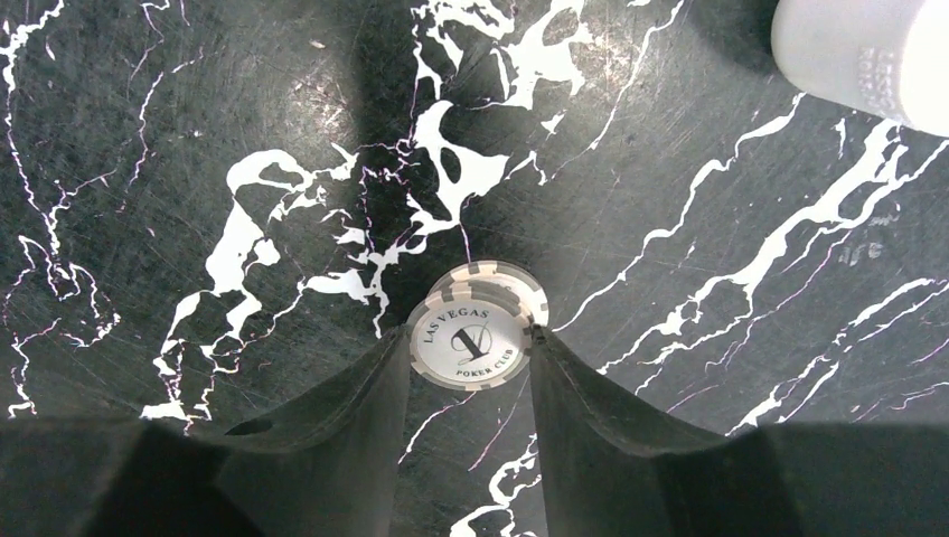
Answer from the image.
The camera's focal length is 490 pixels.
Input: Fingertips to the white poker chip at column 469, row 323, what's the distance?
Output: 7 mm
